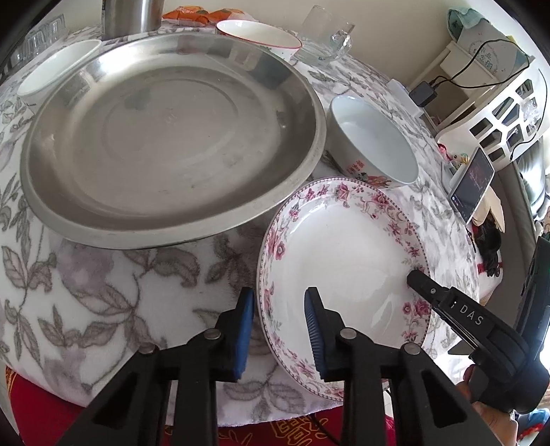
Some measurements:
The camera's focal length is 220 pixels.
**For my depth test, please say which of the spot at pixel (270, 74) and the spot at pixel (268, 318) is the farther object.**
The spot at pixel (270, 74).

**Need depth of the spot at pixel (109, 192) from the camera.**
10.6 centimeters.

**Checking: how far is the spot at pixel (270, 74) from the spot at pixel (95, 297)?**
23.2 centimeters.

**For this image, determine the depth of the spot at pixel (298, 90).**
16.1 centimeters.

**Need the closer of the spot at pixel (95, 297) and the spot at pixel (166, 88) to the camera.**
The spot at pixel (95, 297).

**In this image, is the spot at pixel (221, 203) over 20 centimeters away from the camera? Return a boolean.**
False

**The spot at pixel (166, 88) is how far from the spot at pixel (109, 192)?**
11.2 centimeters.

